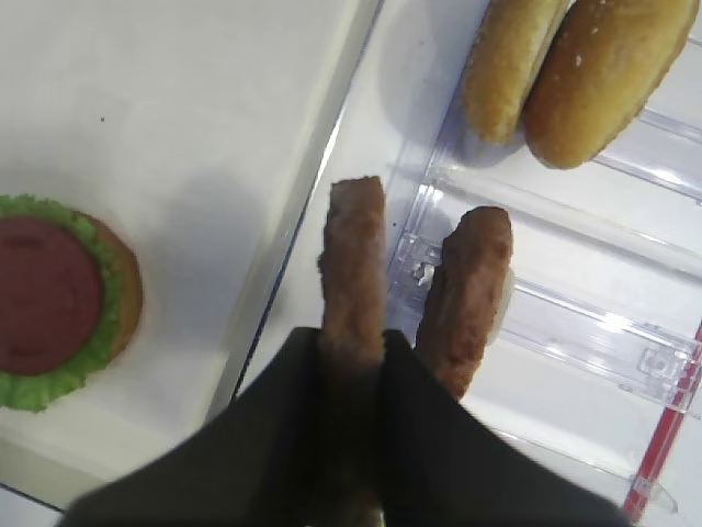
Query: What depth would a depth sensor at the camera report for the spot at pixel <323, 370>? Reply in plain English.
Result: Somewhere near 10.4 centimetres.
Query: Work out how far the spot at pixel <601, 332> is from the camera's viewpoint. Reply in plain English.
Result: It's about 29.2 centimetres away.
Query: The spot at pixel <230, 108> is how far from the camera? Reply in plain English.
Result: Approximately 29.3 centimetres.
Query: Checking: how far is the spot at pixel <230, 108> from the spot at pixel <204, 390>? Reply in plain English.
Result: Just about 15.7 centimetres.
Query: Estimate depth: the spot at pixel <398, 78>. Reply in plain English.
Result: 29.0 centimetres, roughly.
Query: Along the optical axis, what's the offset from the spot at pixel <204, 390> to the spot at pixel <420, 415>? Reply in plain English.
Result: -21.9 centimetres, approximately.
